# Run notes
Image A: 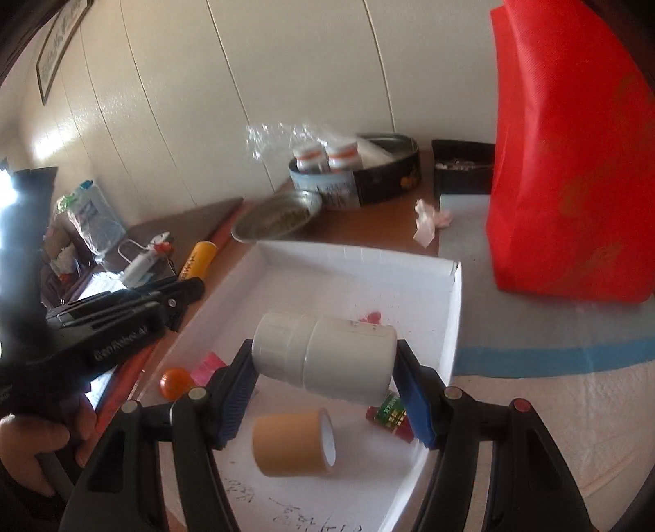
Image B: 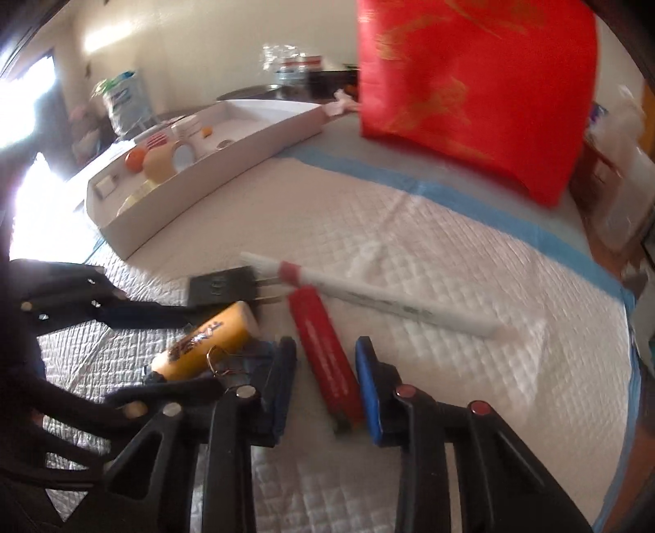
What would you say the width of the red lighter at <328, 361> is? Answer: For the red lighter at <328, 361>, the width is 1.7 centimeters.
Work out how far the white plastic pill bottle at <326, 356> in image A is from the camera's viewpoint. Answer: The distance from the camera to the white plastic pill bottle at <326, 356> in image A comes out to 9.4 centimeters.
